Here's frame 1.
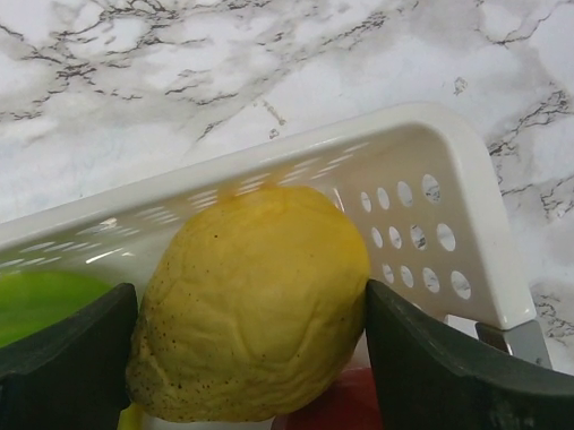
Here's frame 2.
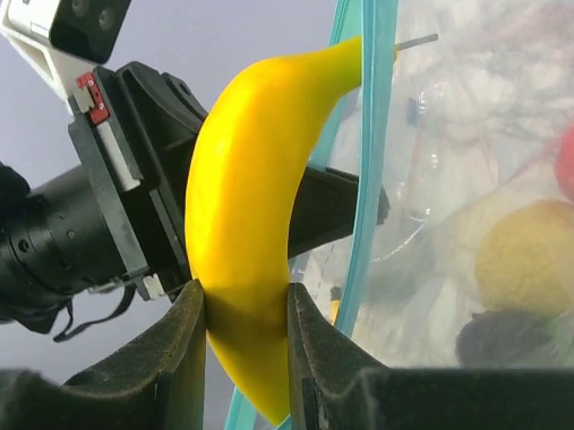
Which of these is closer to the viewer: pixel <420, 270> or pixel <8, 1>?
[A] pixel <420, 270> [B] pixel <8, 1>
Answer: [B] pixel <8, 1>
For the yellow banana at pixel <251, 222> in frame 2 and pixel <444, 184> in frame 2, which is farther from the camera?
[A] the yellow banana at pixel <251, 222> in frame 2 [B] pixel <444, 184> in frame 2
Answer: [B] pixel <444, 184> in frame 2
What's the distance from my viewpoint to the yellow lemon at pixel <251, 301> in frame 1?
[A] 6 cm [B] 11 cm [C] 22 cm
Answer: [B] 11 cm
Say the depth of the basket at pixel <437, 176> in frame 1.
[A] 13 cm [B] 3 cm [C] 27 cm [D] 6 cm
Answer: [A] 13 cm
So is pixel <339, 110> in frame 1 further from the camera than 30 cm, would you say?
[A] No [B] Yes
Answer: [A] No
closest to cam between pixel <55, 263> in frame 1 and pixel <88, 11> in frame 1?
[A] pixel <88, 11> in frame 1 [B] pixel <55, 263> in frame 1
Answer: [B] pixel <55, 263> in frame 1
